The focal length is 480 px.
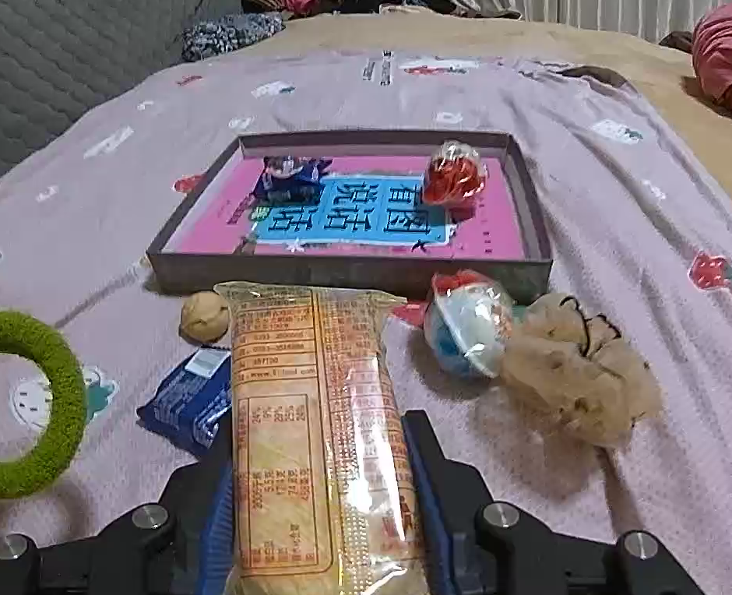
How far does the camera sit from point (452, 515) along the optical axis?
0.078 metres

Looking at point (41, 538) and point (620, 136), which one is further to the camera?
point (620, 136)

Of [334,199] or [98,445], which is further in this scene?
[334,199]

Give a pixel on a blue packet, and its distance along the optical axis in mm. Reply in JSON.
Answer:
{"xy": [188, 400], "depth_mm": 242}

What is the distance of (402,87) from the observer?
66.6 cm

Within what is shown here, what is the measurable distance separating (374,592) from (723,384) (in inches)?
10.82

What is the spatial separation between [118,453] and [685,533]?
301 mm

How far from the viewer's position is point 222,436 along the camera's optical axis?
0.330 ft

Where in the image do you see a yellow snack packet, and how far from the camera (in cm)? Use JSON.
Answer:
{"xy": [325, 459], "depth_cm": 9.5}

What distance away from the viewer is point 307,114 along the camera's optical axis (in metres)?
0.600

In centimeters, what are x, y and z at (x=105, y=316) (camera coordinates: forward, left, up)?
(32.7, 19.8, -1.4)

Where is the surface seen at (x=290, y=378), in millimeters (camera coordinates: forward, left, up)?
(108, 17, -19)

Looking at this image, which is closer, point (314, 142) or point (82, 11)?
point (314, 142)

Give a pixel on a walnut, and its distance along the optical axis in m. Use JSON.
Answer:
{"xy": [205, 316], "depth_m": 0.306}

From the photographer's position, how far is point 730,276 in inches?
12.39

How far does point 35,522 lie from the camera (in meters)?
0.190

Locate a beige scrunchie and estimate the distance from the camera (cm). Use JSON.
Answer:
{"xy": [574, 373], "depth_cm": 19.4}

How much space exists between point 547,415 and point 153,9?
1.329 metres

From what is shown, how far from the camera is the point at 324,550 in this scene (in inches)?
3.23

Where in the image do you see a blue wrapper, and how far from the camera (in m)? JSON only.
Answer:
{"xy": [290, 177], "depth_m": 0.431}

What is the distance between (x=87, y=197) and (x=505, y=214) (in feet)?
1.484

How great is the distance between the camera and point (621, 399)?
177 millimetres

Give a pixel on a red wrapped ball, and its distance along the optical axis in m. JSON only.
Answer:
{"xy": [455, 177], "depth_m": 0.385}
